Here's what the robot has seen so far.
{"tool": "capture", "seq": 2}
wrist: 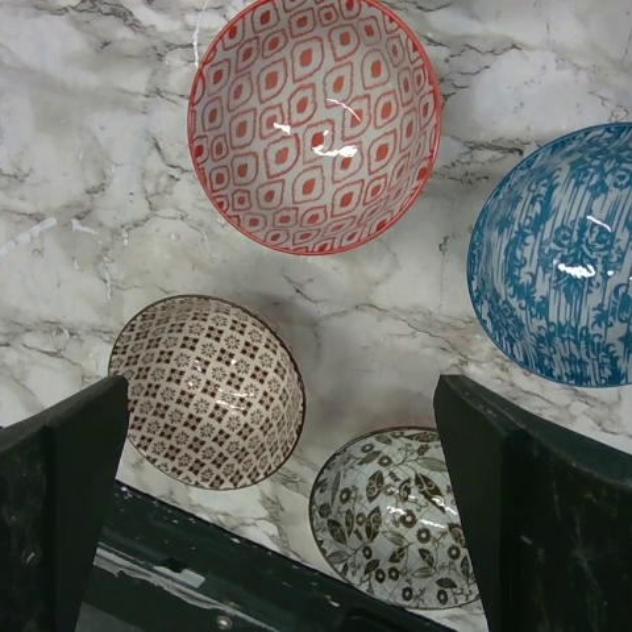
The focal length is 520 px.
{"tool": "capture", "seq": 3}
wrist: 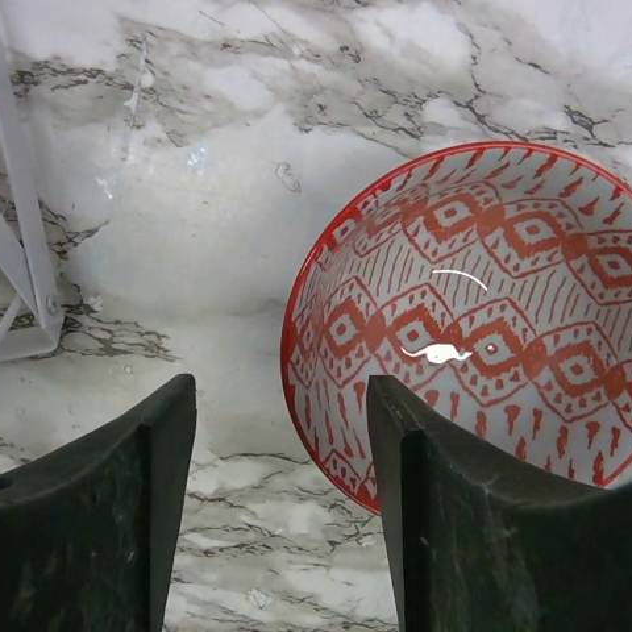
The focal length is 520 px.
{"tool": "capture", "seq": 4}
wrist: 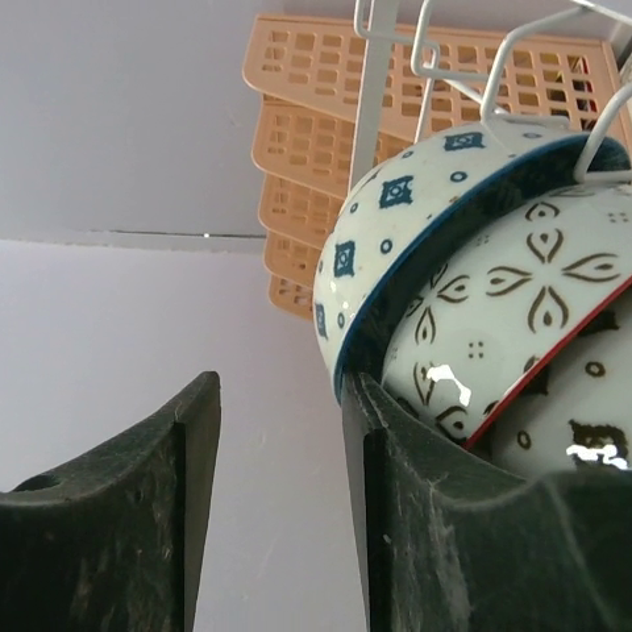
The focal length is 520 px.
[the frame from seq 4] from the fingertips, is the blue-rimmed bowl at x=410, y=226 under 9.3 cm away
Yes.

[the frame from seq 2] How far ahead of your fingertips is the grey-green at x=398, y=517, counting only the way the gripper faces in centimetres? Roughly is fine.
3 cm.

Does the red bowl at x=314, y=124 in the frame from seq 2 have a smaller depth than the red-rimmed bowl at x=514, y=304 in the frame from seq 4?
No.

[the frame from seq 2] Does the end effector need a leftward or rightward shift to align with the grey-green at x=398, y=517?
Right.

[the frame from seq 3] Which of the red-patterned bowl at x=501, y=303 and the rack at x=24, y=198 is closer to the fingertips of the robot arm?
The red-patterned bowl.

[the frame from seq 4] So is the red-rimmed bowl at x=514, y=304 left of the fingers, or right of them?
Right.

